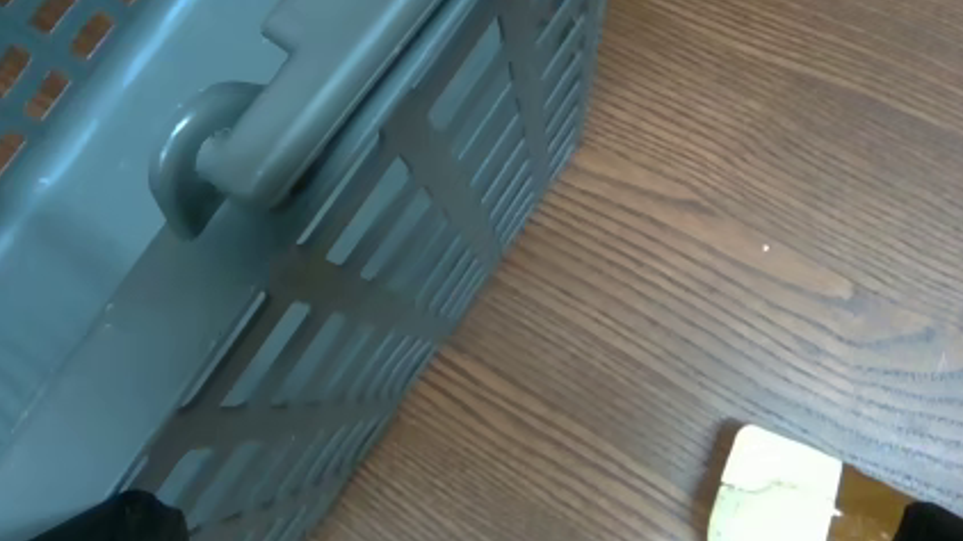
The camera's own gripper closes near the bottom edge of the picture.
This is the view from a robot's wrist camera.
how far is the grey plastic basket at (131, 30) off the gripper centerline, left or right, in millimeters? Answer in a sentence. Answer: Lining my fingers up with the grey plastic basket at (131, 30) takes a sideways move of 206 mm left.
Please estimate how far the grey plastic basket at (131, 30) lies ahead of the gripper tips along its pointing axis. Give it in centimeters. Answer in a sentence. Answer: The forward distance from the fingertips along the approach axis to the grey plastic basket at (131, 30) is 32.7 cm.
